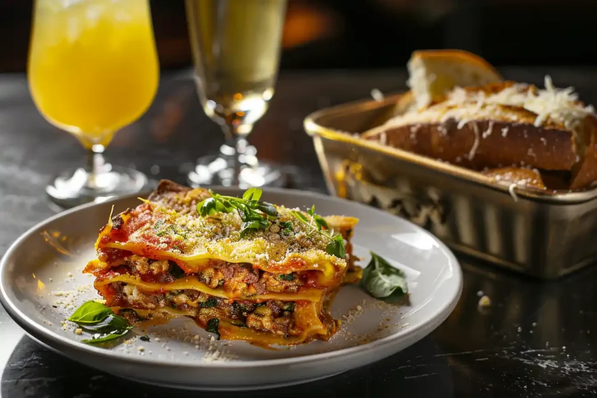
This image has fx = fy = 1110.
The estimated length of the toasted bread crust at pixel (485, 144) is 12.8 centimetres.
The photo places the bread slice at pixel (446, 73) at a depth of 78.6 centimetres.
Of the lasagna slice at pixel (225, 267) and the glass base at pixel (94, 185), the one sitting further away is the glass base.
